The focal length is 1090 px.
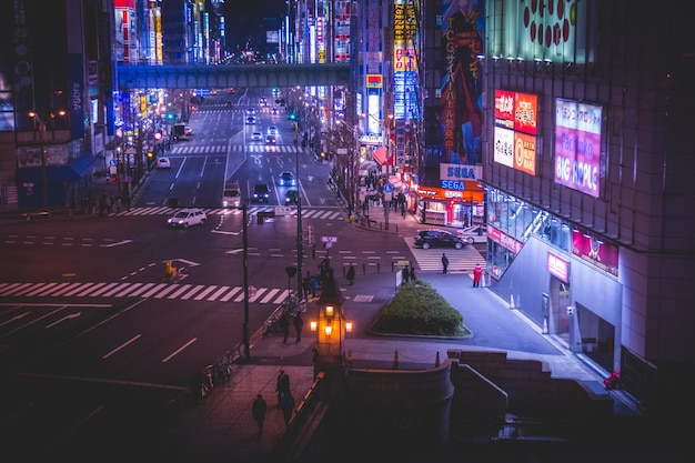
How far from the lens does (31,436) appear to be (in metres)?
36.8

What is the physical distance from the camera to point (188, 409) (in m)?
38.7

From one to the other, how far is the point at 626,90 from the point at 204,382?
1890cm

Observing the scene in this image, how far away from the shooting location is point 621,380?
41188 mm

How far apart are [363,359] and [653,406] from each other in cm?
1125

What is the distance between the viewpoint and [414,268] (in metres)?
68.2

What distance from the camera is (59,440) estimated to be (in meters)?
36.1

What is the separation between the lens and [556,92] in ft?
157

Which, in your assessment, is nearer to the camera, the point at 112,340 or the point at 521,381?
the point at 521,381

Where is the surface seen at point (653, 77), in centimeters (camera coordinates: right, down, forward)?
(1076, -543, 3844)

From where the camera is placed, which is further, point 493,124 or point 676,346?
point 493,124

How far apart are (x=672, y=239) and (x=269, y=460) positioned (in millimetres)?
16500

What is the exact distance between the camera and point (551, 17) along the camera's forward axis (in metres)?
48.2

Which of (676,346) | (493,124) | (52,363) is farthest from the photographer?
(493,124)

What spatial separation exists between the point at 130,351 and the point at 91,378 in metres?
4.36

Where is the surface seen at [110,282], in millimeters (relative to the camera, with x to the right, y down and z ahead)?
(-13977, 3011, 64438)

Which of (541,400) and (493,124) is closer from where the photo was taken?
(541,400)

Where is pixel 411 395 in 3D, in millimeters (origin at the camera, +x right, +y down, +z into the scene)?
(2275, 5855, 38938)

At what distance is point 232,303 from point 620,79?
2615cm

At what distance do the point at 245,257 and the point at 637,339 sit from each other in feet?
55.4

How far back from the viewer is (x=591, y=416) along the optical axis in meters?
39.1

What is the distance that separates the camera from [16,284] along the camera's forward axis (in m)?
63.8

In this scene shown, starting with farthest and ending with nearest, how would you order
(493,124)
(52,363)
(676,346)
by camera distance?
(493,124) → (52,363) → (676,346)
